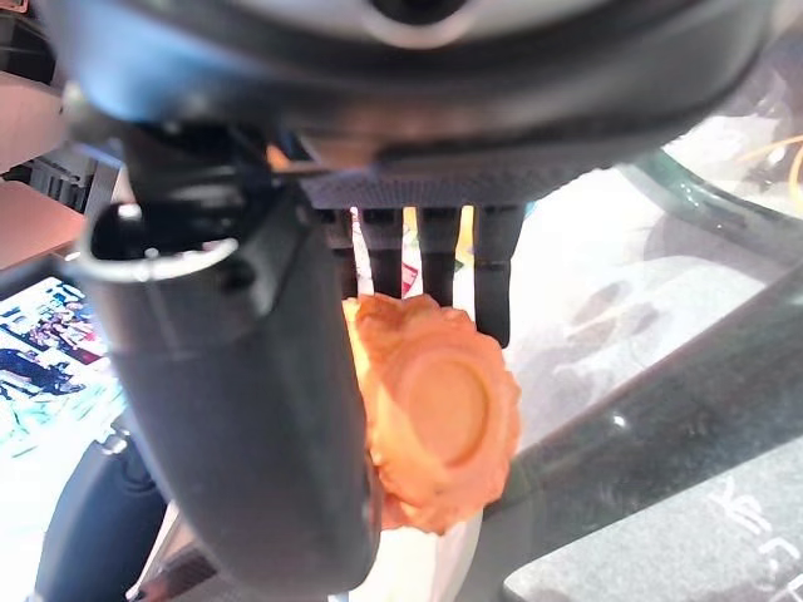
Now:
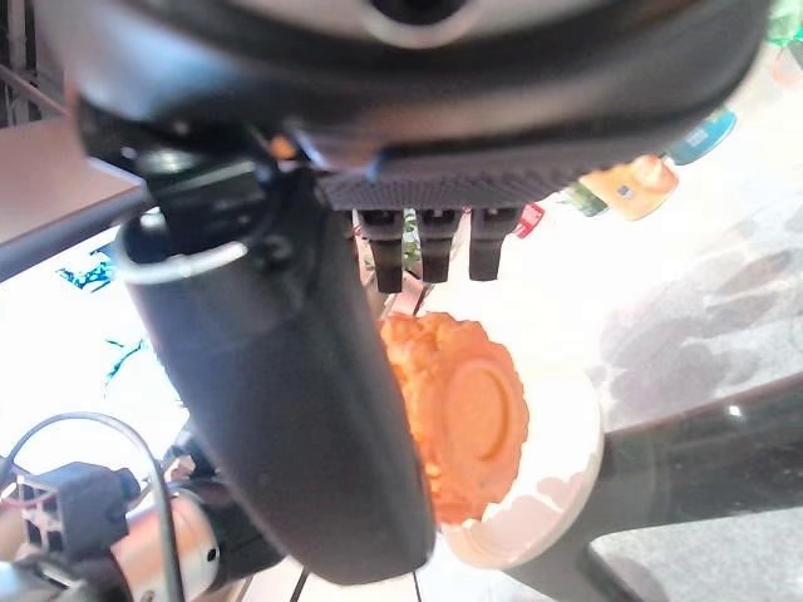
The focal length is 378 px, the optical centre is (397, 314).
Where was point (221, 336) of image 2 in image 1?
moved
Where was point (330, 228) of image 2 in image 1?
on the gripper
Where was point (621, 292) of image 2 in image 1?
hidden
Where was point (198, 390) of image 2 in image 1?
on the gripper
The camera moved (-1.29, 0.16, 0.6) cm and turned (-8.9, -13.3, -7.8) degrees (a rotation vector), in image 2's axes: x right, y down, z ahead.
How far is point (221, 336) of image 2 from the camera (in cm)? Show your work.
Same point in image 1: it moved, so can't triangulate
Depth ≈ 5.7 cm
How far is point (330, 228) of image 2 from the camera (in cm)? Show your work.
Same point in image 1: it moves with the camera, so can't triangulate
Depth ≈ 6.2 cm
